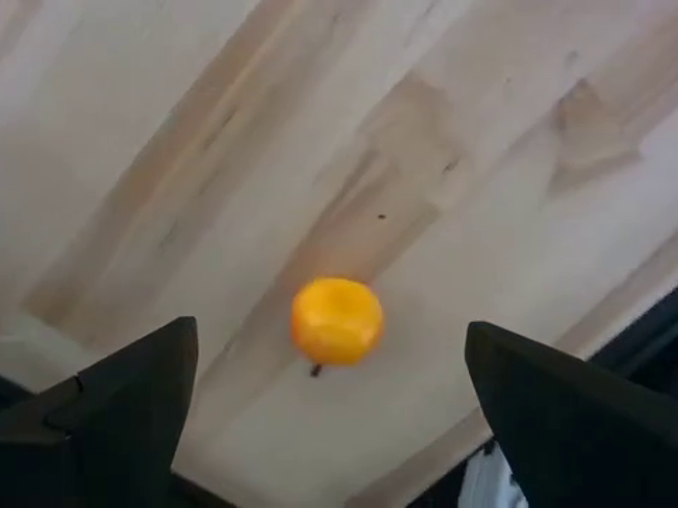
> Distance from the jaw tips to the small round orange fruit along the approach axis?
About 3.7 centimetres.
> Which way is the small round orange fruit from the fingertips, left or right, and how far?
0.4 centimetres to the right.
